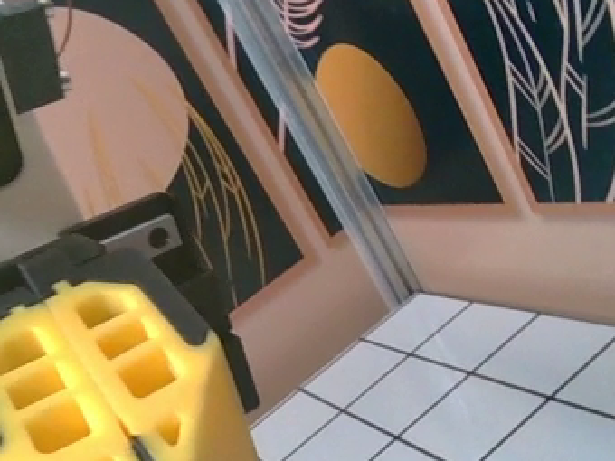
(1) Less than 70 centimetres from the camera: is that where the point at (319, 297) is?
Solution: no
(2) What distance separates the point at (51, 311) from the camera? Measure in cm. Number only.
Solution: 14.6
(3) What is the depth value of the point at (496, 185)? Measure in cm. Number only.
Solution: 73.3
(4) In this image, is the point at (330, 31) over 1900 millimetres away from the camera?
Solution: no
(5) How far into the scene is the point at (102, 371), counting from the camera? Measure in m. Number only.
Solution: 0.131
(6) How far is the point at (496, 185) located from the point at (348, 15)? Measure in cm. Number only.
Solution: 22.7
